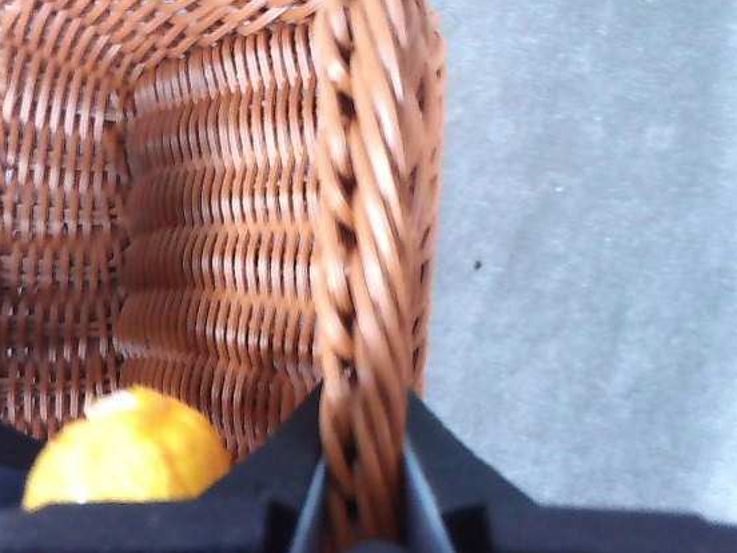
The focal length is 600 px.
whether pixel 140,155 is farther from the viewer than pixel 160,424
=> Yep.
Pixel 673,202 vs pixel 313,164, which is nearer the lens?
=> pixel 313,164
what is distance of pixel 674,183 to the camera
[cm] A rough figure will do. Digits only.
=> 23
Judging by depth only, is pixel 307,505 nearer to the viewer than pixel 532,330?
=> Yep.
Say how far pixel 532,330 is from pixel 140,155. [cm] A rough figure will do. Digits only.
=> 18
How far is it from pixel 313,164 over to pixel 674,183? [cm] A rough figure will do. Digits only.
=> 14
